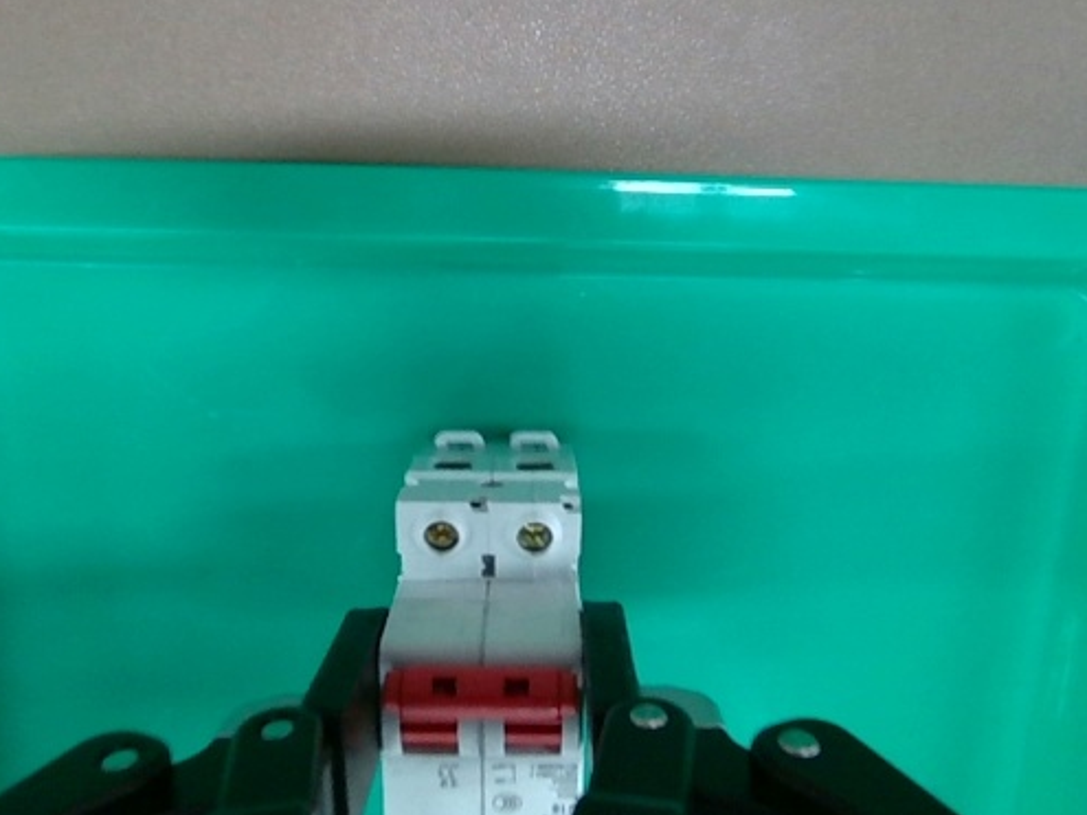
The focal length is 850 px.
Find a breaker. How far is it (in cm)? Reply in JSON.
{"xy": [482, 640], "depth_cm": 14.7}
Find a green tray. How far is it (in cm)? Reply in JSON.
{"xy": [897, 431], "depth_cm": 20.8}
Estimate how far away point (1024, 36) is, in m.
0.19
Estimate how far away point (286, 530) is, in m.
0.21
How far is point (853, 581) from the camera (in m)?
0.22
